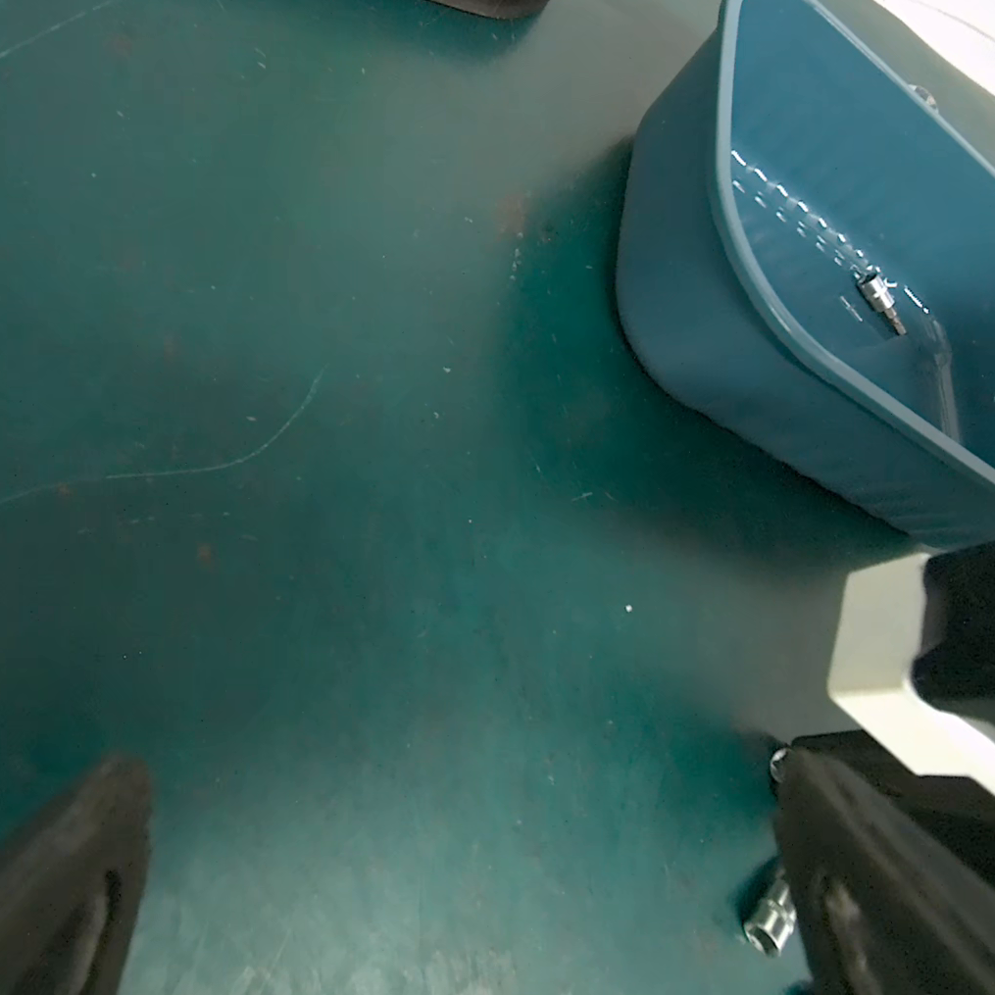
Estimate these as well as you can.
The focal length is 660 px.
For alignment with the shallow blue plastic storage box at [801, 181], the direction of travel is right.
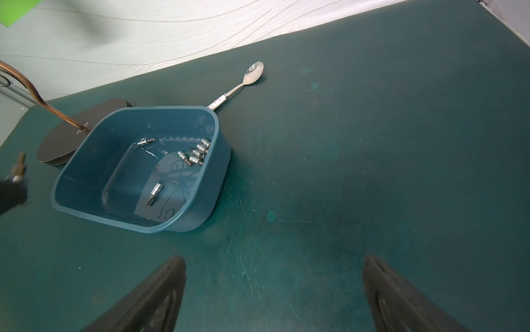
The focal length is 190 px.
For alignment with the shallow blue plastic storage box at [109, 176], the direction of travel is left.
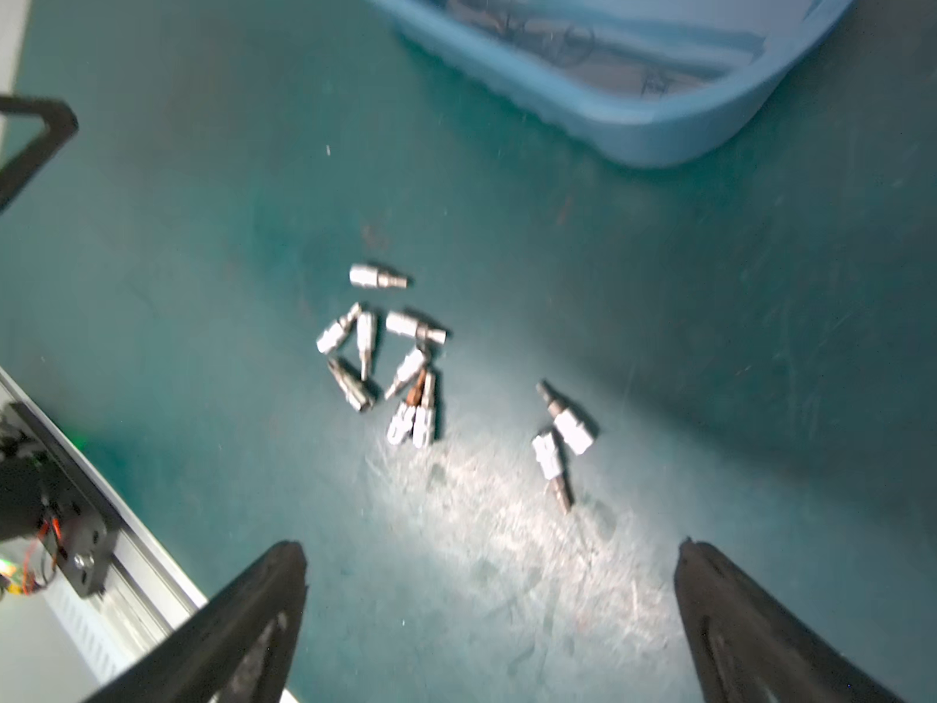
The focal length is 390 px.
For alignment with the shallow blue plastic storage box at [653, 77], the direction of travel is right.
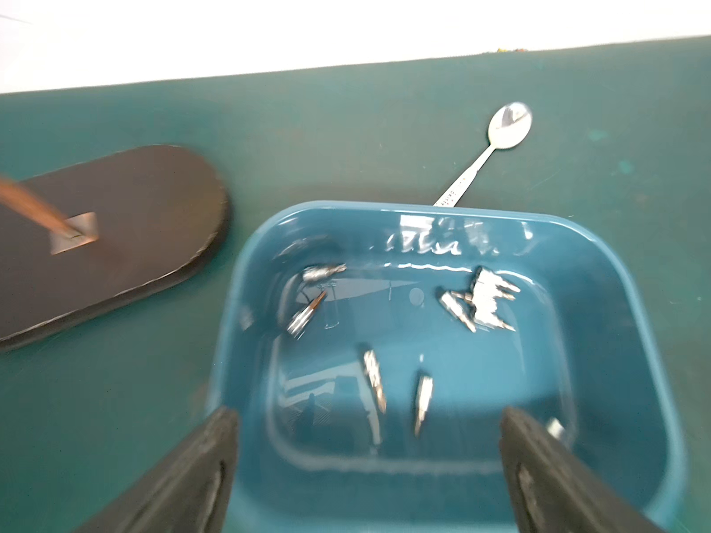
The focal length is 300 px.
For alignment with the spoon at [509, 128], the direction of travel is right.
